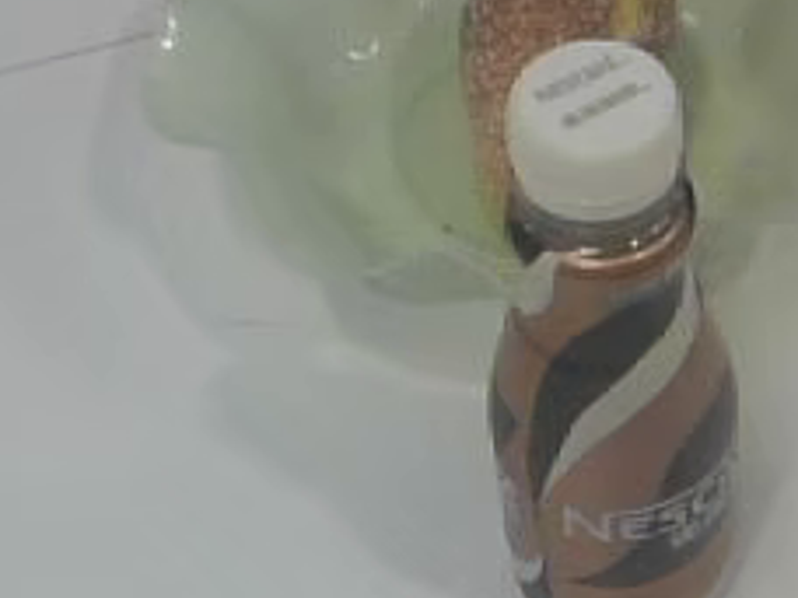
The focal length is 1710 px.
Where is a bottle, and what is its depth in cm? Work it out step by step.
Pixel: (617, 386)
Edges: (502, 344), (722, 344)
Size in the image = 722 - 502 = 220 px
Actual size ≈ 4.7 cm
Distance = focal length * actual size / size in the image = 1710 * 4.7 / 220 = 36.5 cm
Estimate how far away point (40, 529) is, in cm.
46.2
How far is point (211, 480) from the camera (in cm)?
46.8
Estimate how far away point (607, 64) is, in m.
0.32
